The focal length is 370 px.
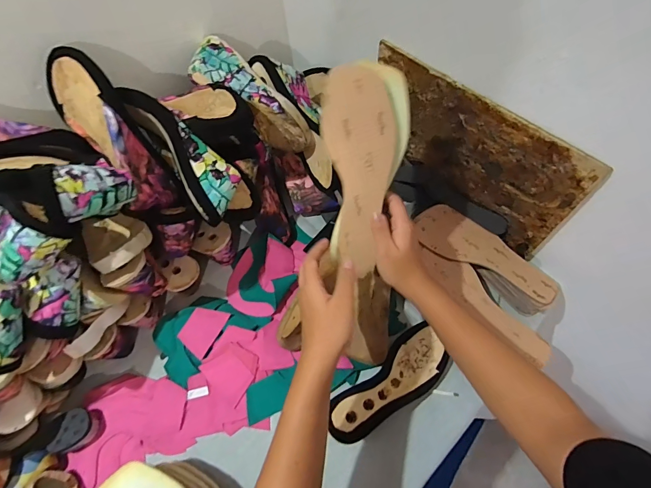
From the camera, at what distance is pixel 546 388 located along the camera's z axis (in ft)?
1.16

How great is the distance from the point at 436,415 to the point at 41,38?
2.442 ft

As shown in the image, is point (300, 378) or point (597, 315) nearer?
point (300, 378)

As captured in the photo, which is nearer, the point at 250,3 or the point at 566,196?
the point at 566,196

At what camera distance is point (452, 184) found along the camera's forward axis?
2.121ft

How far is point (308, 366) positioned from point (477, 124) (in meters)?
0.41

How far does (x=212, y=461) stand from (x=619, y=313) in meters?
0.67

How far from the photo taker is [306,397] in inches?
13.41

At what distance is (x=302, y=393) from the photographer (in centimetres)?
34.3

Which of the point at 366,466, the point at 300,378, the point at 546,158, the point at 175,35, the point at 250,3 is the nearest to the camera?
the point at 300,378

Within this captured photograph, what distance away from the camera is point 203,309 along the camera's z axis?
62.2cm

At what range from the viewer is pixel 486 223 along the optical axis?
2.081ft

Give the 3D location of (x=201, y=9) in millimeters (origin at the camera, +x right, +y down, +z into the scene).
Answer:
(-200, -382, 614)

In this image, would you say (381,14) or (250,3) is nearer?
(381,14)

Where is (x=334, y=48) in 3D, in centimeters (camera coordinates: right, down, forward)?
(1.8, -34.2, 64.9)

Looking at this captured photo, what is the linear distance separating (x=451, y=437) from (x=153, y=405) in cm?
44.6

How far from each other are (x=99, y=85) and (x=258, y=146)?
0.836 feet

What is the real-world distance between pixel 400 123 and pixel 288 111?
0.771 feet

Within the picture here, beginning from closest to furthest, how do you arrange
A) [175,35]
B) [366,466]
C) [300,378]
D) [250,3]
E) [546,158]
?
[300,378], [546,158], [366,466], [175,35], [250,3]

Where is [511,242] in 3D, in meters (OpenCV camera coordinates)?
(0.321, -0.003, 0.623)

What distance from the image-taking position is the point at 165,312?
0.67m

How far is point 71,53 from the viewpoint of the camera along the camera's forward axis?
480mm

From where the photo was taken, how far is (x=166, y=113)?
1.713ft
